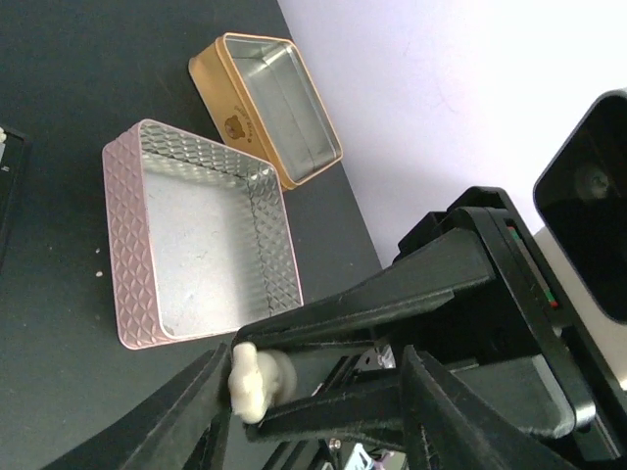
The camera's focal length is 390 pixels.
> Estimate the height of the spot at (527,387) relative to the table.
0.261 meters
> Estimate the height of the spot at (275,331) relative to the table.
0.208 meters
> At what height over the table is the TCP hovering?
0.220 meters
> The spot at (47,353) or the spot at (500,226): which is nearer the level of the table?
The spot at (47,353)
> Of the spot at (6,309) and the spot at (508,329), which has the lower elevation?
The spot at (6,309)
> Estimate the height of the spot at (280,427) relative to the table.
0.209 meters
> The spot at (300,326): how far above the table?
0.214 meters
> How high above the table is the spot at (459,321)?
0.242 meters
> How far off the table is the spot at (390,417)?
0.232 meters
